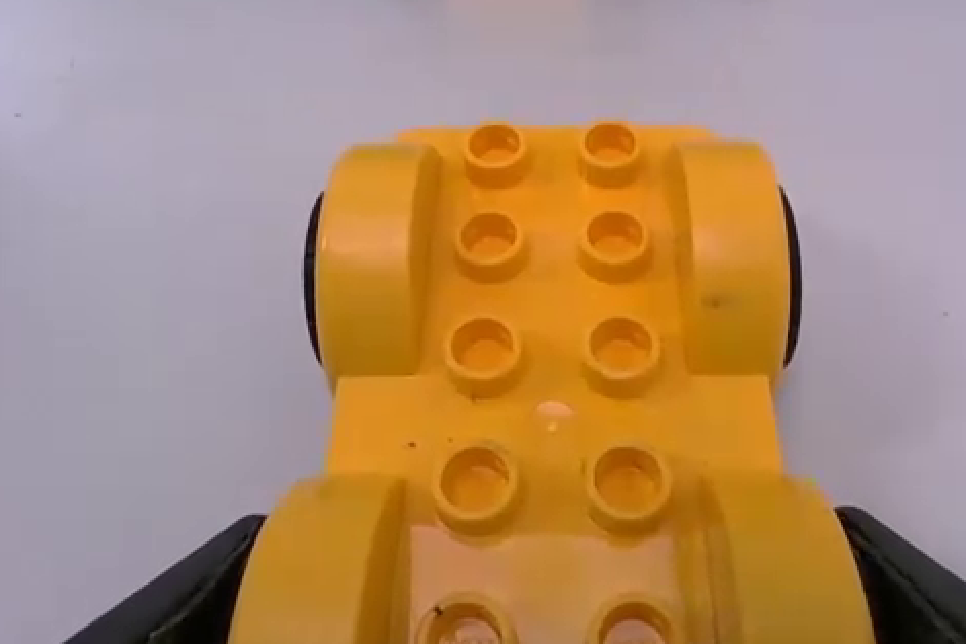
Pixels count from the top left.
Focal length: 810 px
EE vertical move in image to aim at the yellow curved block at 552,544 - up
